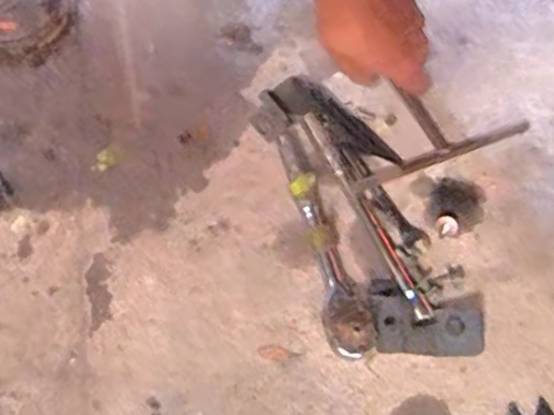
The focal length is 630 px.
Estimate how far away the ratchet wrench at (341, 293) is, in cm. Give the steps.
Edges: (293, 128), (358, 360)
Real span parallel to the image plane ≈ 19.2 cm
Apparent span = √((358 − 293)² + (360 − 128)²) = 241 px
Distance from the camera = focal length × real span ÷ apparent span = 630 × 19.2 ÷ 241 = 50.2 cm
